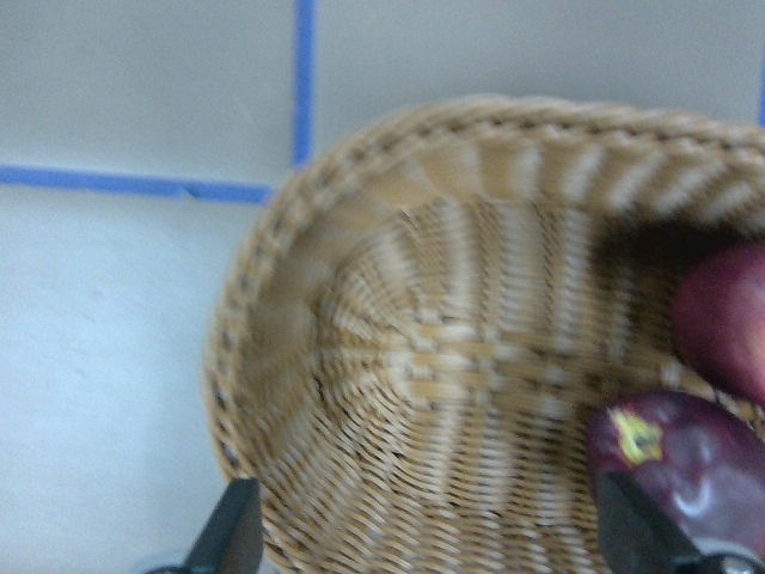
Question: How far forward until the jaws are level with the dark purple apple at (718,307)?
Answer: 8.2 centimeters along the approach axis.

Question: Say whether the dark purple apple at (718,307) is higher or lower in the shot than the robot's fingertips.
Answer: In the shot, the dark purple apple at (718,307) appears higher than the robot's fingertips.

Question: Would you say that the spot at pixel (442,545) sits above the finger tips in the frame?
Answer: No.

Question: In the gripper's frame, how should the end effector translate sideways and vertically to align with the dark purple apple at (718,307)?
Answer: Go 13.0 centimeters right and 4.0 centimeters up.

